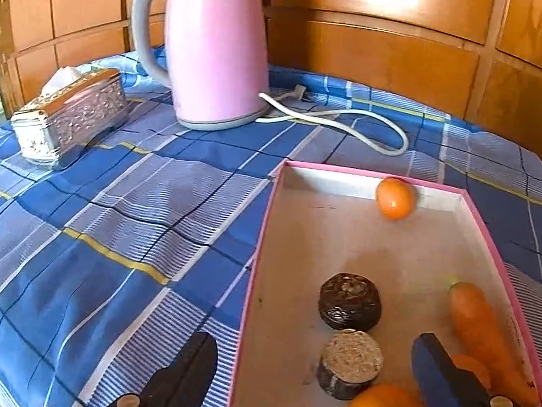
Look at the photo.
(1) Would a 1 inch slot accommodate the small orange seen at (394,196) widthwise?
Options: Yes | No
Solution: No
(2) Measure the carrot seen at (473,320) to the silver tissue box seen at (58,124), straight line.
Options: 71 inches | 47 inches | 20 inches | 31 inches
Solution: 20 inches
(3) Between the small orange seen at (394,196) and the carrot seen at (473,320), what's closest to the camera?
Options: the carrot | the small orange
Solution: the carrot
(4) distance from the pink kettle seen at (217,59) to the dark round fruit seen at (349,301)?
Options: 9 inches | 14 inches | 6 inches
Solution: 14 inches
